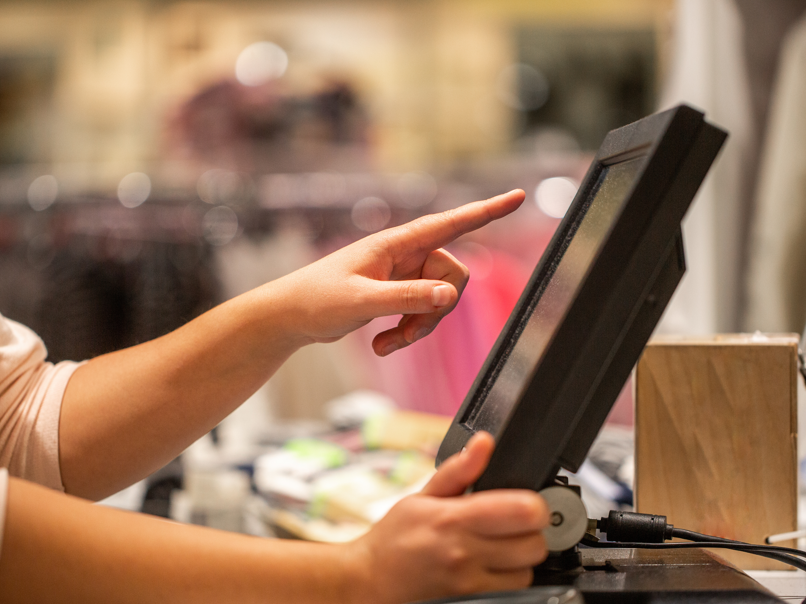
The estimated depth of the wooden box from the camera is 83 centimetres.
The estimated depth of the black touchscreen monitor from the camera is 58 centimetres.
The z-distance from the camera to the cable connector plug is 73 centimetres.
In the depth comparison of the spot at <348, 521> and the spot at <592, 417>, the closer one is the spot at <592, 417>.
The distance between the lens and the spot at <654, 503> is 84 centimetres.
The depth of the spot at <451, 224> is 79 centimetres.
